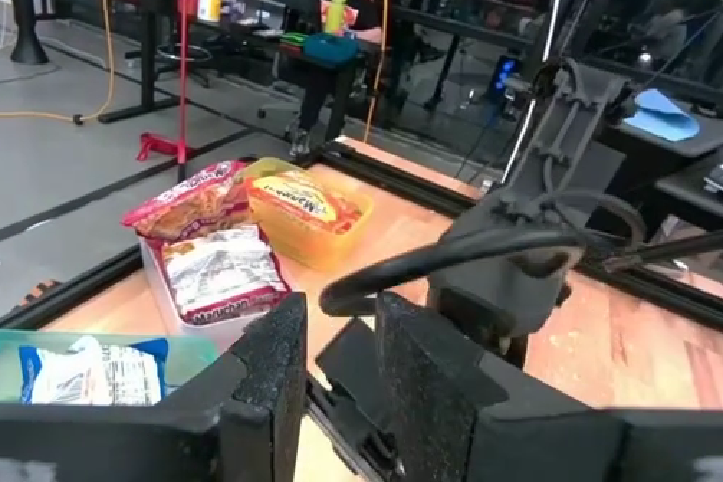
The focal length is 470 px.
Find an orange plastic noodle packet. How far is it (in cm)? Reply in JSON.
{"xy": [286, 189], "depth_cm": 61.4}
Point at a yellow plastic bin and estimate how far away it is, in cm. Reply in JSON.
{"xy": [318, 246], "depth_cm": 58.5}
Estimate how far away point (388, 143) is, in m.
3.42
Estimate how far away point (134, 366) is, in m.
0.36
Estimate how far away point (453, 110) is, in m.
3.65
